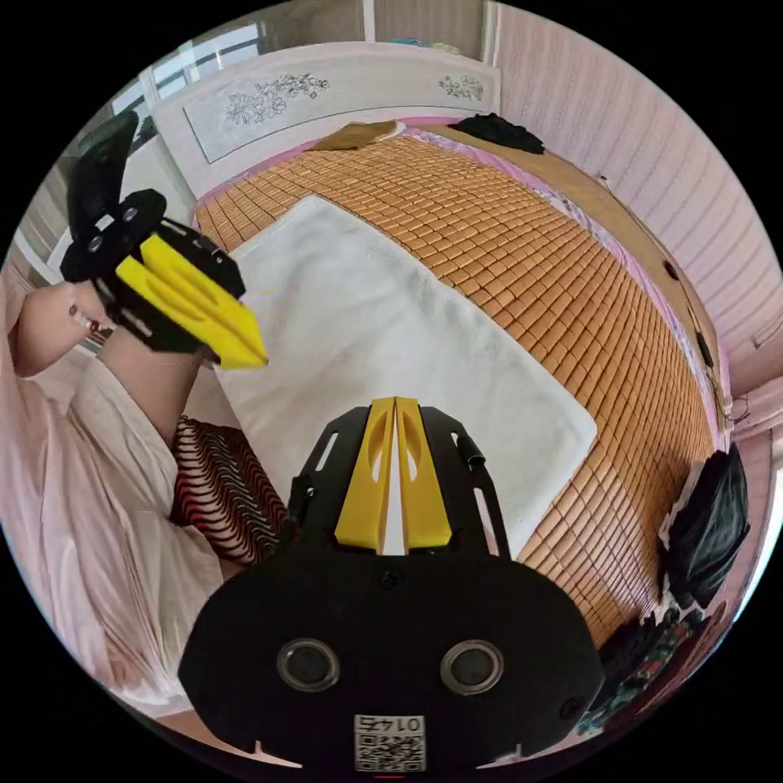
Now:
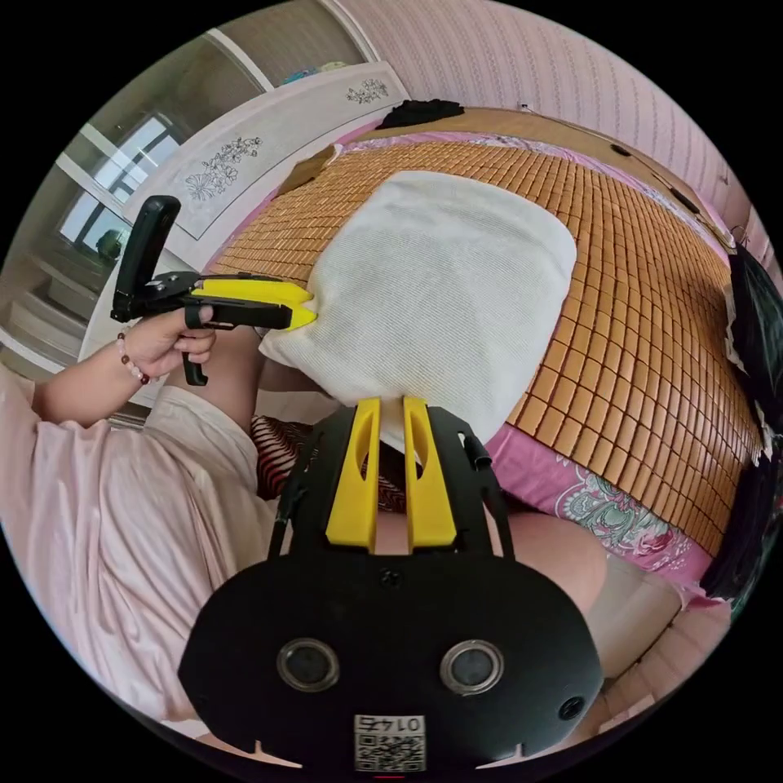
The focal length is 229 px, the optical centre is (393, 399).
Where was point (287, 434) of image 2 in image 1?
[213, 452]
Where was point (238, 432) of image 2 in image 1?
[161, 447]
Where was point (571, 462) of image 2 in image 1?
hidden
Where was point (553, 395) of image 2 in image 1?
hidden
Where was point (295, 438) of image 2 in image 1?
[220, 458]
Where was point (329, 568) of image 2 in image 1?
on the gripper
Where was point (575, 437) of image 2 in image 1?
hidden
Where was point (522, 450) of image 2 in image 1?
hidden
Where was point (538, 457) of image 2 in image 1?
hidden
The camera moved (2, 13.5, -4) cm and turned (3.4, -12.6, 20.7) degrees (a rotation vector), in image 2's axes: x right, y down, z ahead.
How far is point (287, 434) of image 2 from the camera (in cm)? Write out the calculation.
In image 1: (213, 452)
Lens distortion: too large to triangulate
Depth ≈ 40.5 cm
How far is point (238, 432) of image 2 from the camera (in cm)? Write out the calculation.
In image 1: (161, 447)
Lens distortion: too large to triangulate
Depth ≈ 32.3 cm
